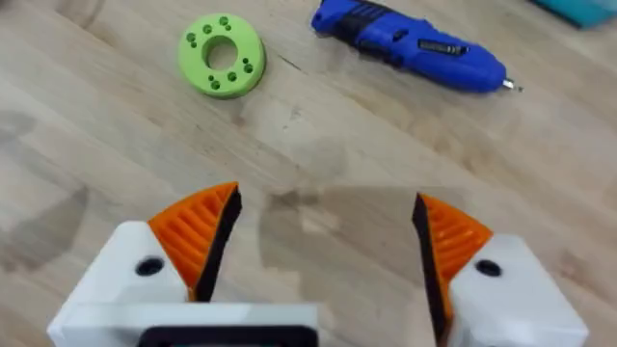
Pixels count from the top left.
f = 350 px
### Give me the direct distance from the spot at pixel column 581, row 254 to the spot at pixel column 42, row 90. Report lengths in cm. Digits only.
61

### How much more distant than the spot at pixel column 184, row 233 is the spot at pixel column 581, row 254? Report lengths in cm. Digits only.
20

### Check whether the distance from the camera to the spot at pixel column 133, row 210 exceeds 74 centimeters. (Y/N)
N

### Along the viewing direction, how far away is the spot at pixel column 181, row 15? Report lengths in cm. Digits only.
39

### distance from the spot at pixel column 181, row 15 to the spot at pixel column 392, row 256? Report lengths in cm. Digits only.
35

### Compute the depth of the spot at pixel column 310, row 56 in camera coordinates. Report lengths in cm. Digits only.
39

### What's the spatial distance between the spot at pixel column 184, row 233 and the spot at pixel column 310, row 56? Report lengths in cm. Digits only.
28

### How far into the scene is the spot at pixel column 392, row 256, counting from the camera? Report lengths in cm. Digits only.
37

